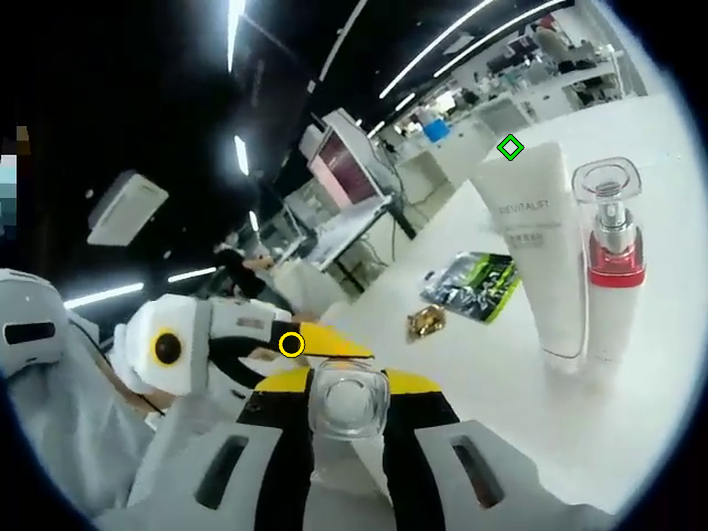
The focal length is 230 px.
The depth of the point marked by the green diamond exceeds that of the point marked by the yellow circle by 49.6 cm.
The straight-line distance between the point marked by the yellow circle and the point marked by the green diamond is 94.9 cm.
